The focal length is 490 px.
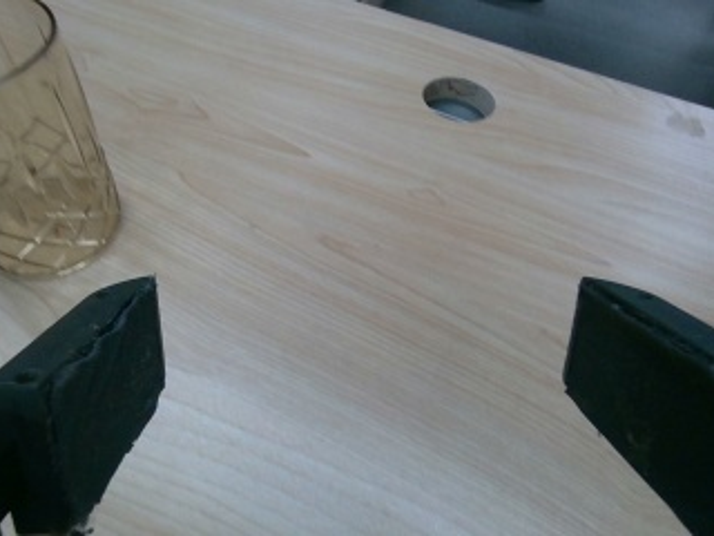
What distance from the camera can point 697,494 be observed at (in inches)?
2.73

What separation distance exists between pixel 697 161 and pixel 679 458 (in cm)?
31.5

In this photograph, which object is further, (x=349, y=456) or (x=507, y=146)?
(x=507, y=146)

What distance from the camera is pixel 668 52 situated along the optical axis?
156.2 centimetres

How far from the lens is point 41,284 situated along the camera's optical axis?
0.219 m

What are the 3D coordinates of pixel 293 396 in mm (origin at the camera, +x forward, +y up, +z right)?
(203, -54, -27)

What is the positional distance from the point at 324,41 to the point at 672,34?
5.707ft

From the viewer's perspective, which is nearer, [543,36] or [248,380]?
[248,380]

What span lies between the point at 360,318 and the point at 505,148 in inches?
6.20

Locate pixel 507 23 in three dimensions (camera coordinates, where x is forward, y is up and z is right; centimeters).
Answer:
(158.2, 78.3, 47.9)

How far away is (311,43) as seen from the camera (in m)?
0.362

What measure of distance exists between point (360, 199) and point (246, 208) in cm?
6.3

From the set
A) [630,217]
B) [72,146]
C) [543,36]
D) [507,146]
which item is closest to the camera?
[72,146]

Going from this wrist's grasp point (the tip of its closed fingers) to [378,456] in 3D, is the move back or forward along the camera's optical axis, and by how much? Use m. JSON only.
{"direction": "forward", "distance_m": 0.080}

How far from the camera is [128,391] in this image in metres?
0.076

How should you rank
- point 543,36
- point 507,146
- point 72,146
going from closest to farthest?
point 72,146, point 507,146, point 543,36

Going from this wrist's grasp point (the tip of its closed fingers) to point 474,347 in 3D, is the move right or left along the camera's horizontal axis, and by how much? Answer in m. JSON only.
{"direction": "right", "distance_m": 0.052}

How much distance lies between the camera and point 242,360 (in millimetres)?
209

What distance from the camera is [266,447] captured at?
189 mm

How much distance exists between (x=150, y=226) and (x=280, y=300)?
8.2 cm

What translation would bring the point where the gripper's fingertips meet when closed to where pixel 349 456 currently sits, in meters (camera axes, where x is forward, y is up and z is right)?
(0.079, -0.068, -0.004)

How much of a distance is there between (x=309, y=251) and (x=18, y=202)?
12.8cm

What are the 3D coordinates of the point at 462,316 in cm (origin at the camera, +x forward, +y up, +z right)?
(23.5, -2.3, 5.0)

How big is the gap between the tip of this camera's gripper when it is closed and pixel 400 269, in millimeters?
136

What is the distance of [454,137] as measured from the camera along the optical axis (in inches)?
12.28

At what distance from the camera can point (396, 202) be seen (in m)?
0.274

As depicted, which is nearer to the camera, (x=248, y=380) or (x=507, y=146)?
(x=248, y=380)
